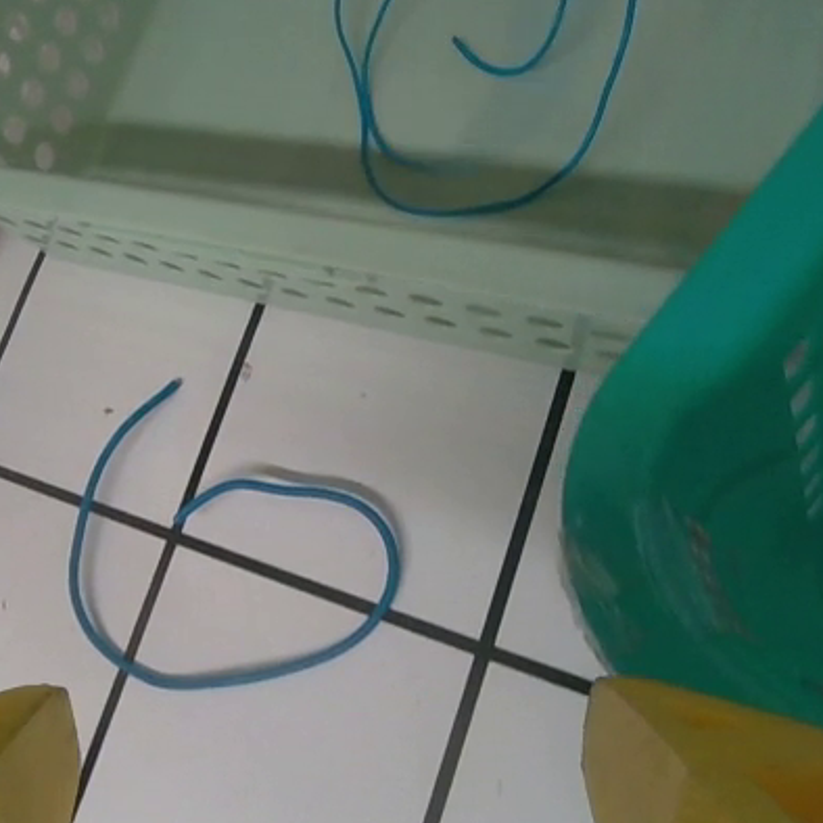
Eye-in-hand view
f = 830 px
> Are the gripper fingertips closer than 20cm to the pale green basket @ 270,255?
Yes.
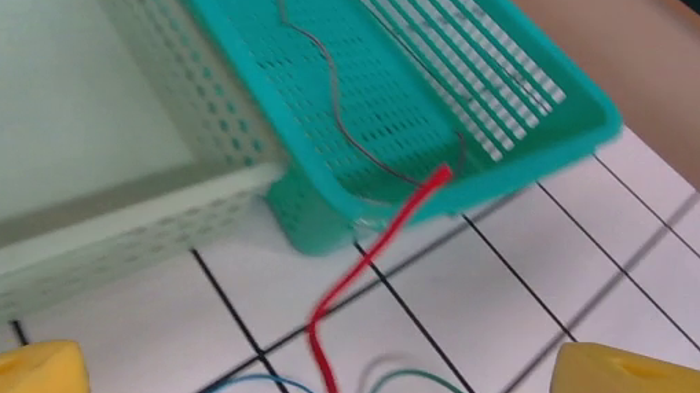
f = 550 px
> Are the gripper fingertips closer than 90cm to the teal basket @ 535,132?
Yes.
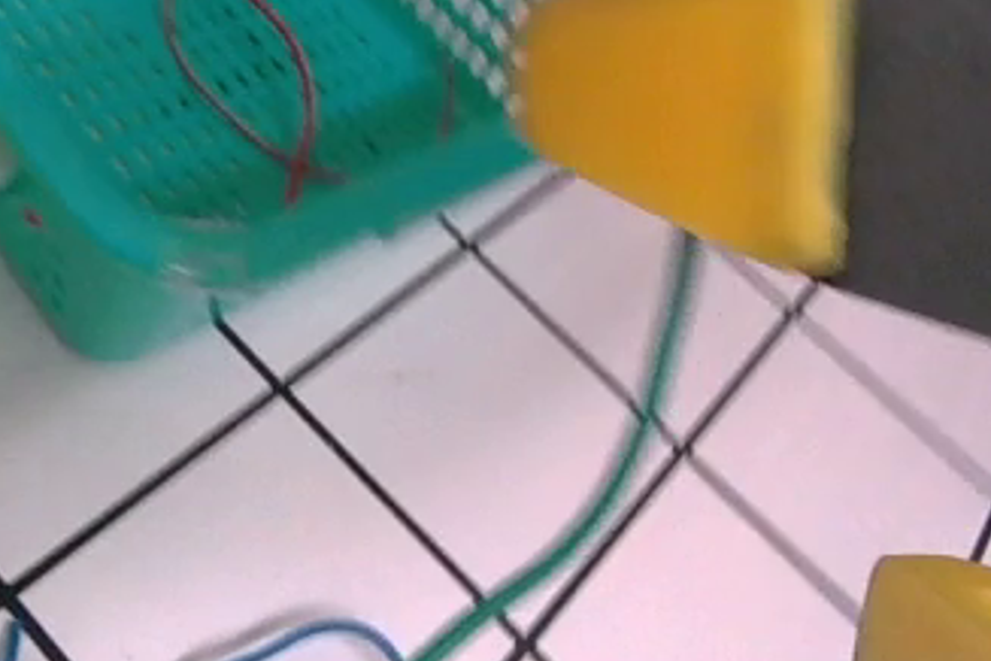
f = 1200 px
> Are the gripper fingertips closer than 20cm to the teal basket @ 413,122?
No.
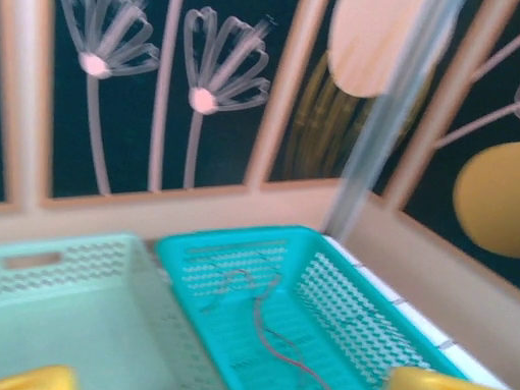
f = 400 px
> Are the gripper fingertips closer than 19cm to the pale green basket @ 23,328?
No.
